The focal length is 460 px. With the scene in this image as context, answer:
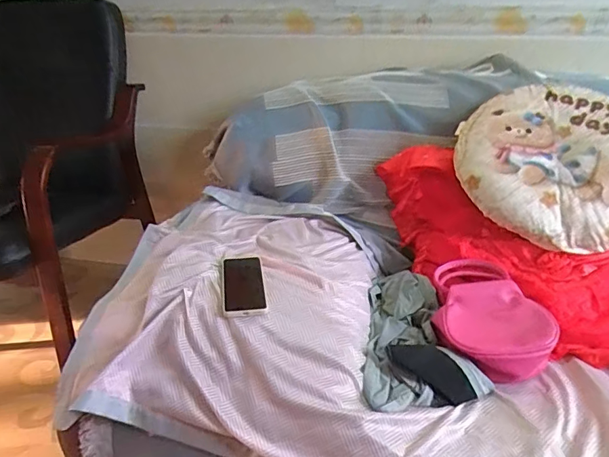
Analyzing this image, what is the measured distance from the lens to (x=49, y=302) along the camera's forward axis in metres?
1.245

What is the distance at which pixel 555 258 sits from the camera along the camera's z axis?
91.5 centimetres

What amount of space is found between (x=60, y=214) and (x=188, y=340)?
2.556 ft

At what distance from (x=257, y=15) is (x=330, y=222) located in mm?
702

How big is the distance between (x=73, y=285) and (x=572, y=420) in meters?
1.615

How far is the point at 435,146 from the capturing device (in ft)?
3.535

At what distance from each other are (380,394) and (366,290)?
9.70 inches

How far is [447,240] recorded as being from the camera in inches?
38.75

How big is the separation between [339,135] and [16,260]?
0.847 meters

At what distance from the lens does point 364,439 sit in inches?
26.61

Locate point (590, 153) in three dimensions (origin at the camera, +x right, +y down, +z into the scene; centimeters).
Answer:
(56.3, -14.7, 93.3)

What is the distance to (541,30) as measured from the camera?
1.206 metres

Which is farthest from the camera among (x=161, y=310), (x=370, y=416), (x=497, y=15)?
(x=497, y=15)

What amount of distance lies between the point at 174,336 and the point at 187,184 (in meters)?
1.122

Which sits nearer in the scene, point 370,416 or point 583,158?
point 370,416

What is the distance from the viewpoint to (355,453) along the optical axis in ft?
2.209

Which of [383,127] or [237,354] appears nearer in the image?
[237,354]

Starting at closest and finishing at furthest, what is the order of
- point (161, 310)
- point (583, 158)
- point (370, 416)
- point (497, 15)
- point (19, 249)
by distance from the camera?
1. point (370, 416)
2. point (161, 310)
3. point (583, 158)
4. point (19, 249)
5. point (497, 15)

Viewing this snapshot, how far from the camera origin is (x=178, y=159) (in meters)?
1.680

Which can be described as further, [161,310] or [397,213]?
[397,213]

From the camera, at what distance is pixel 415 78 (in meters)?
1.189

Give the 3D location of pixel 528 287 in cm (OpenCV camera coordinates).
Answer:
(42.3, 11.1, 89.3)

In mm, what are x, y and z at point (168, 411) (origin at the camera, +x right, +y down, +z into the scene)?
(-212, 285, 717)
